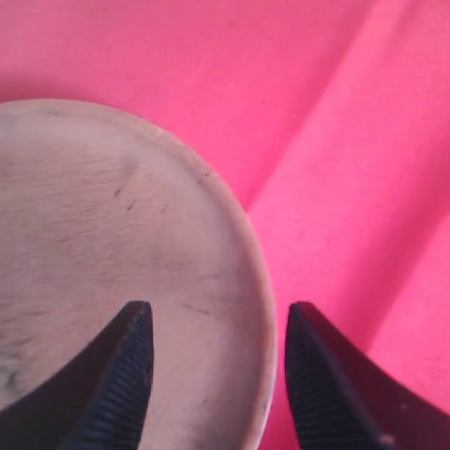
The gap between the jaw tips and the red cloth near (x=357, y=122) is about 0.094 metres.
